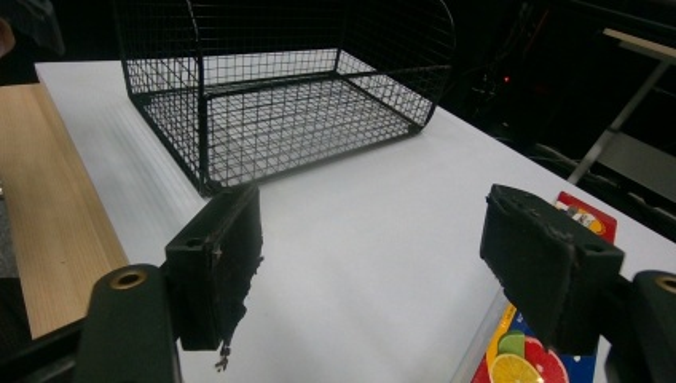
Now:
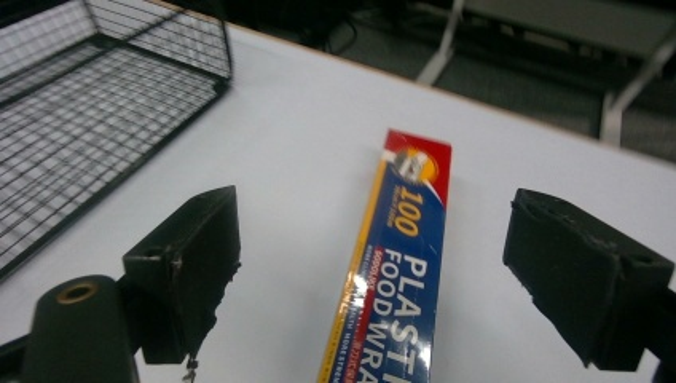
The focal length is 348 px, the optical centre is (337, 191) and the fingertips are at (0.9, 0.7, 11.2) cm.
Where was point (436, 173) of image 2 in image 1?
[603, 230]
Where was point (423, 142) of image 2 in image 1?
[592, 209]
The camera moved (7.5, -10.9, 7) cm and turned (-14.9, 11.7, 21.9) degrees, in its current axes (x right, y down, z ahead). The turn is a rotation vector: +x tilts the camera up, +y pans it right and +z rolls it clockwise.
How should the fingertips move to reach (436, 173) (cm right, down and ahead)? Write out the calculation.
Match in image 1: (603, 230)
Lens distortion: small
Corrected for the turn = (603, 230) rotated by (14.9, -11.7, -21.9) degrees = (493, 60)
Disparity in y = 60 − 173 = -113 px
Pixels from centre = 60 − 191 = -131 px
Depth = (focal length × move down − pixels from centre × move ahead) ÷ disparity = (348 × (-10.9) − (-131) × 7) ÷ (-113) = (-3793.2 − (-917)) ÷ (-113) = -2876.2 ÷ (-113) = 25.5 cm
Right of the camera = (x − centre x) × depth ÷ focal length = (436 − 337) × 25.5 ÷ 348 = 7.3 cm
Down from the camera = (y − centre y) × depth ÷ focal length = (173 − 191) × 25.5 ÷ 348 = -1.3 cm
Offset = (right, down, depth) − fingertips = (7.3, -1.3, 25.5) − (0.9, 0.7, 11.2) = (6.4, -2.0, 14.3) cm
Between the fingers? no
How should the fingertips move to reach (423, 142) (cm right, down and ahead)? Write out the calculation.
Match in image 1: (592, 209)
Lens distortion: small
Corrected for the turn = (592, 209) rotated by (14.9, -11.7, -21.9) degrees = (480, 44)
Disparity in y = 44 − 142 = -98 px
Pixels from centre = 44 − 191 = -147 px
Depth = (focal length × move down − pixels from centre × move ahead) ÷ disparity = (348 × (-10.9) − (-147) × 7) ÷ (-98) = (-3793.2 − (-1029)) ÷ (-98) = -2764.2 ÷ (-98) = 28.2 cm
Right of the camera = (x − centre x) × depth ÷ focal length = (423 − 337) × 28.2 ÷ 348 = 7.0 cm
Down from the camera = (y − centre y) × depth ÷ focal length = (142 − 191) × 28.2 ÷ 348 = -4.0 cm
Offset = (right, down, depth) − fingertips = (7.0, -4.0, 28.2) − (0.9, 0.7, 11.2) = (6.1, -4.7, 17.0) cm
Between the fingers? no
